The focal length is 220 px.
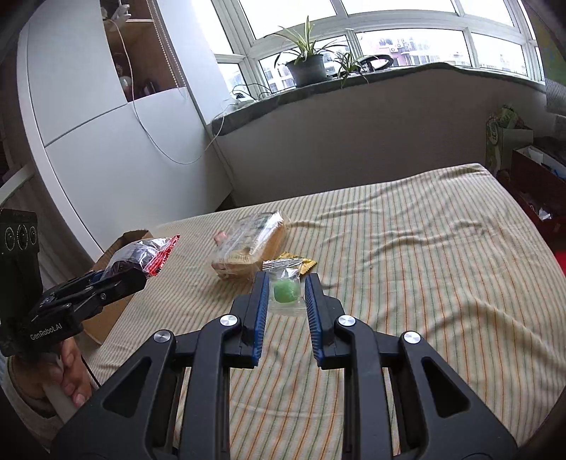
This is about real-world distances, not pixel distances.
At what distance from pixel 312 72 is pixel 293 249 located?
682 mm

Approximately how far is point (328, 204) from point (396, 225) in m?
0.125

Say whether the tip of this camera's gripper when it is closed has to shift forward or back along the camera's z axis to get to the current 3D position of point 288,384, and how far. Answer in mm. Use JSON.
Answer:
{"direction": "forward", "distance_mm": 20}

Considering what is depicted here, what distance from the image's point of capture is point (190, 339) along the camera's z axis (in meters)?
0.069

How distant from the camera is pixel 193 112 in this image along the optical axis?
29.38 inches

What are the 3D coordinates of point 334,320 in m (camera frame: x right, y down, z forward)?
(0.020, 0.038, 0.079)

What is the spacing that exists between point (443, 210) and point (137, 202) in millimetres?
704

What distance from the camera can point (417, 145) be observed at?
0.621m

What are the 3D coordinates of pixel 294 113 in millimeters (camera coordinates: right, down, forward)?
(37, -382, 684)

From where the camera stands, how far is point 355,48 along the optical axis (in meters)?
1.006

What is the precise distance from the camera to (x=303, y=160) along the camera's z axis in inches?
30.88

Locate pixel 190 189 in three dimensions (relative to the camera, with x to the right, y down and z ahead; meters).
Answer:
(-0.338, -0.124, 0.729)

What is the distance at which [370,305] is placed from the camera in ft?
0.621

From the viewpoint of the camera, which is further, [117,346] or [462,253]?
[117,346]

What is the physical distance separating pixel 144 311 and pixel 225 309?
166 millimetres

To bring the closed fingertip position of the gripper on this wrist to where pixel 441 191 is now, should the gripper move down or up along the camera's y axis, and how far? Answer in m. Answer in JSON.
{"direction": "up", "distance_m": 0.087}

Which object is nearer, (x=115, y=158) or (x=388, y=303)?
(x=388, y=303)

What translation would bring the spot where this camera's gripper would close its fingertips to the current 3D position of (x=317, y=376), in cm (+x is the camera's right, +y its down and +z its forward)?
(2.7, 9.2, 2.0)

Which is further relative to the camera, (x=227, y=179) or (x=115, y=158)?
(x=227, y=179)

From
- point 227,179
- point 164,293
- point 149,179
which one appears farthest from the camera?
point 227,179

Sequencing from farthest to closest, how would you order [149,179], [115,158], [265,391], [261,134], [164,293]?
1. [261,134]
2. [149,179]
3. [115,158]
4. [164,293]
5. [265,391]

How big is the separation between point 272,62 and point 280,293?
1595mm

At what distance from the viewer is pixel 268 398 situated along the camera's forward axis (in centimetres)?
14.3

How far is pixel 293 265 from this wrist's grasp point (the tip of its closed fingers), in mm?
12

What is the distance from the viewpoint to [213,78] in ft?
2.779

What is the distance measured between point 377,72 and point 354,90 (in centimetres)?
10.7

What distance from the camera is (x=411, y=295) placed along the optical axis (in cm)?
17.7
